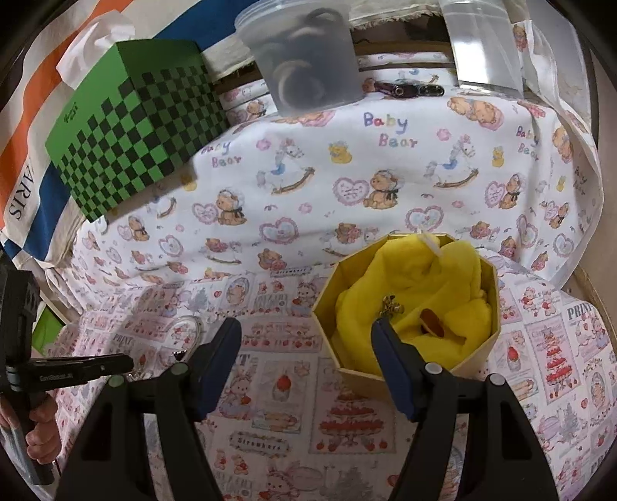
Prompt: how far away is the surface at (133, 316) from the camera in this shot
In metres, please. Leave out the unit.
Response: 0.260

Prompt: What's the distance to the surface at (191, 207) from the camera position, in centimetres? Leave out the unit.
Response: 20.1

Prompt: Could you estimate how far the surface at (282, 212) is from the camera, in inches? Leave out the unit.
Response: 7.9

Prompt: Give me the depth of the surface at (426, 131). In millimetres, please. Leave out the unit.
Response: 130

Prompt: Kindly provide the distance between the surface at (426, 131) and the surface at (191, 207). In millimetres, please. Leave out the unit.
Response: 207

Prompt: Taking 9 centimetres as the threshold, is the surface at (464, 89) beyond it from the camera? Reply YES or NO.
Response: YES

